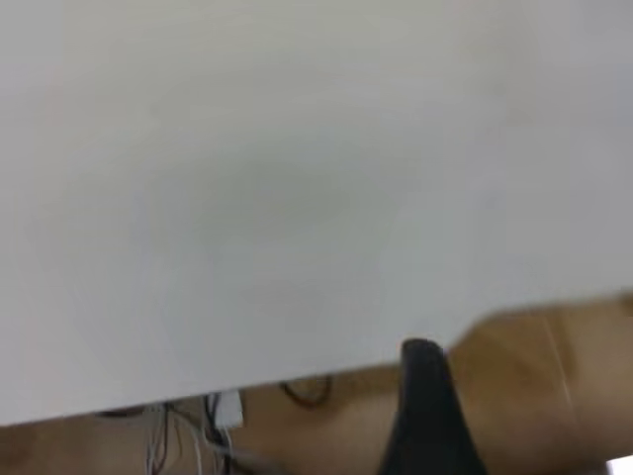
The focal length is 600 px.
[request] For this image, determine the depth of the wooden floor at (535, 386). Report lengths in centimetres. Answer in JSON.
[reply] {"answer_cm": 126.0}
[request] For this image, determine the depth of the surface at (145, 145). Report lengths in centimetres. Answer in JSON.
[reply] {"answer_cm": 51.4}
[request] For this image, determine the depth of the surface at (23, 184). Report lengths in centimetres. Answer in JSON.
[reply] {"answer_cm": 50.5}
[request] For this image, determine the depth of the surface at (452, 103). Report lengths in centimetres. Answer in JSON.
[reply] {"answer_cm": 52.3}
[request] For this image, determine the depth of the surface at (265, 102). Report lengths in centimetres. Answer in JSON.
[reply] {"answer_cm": 52.3}
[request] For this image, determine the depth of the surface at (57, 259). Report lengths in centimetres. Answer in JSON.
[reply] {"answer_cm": 48.9}
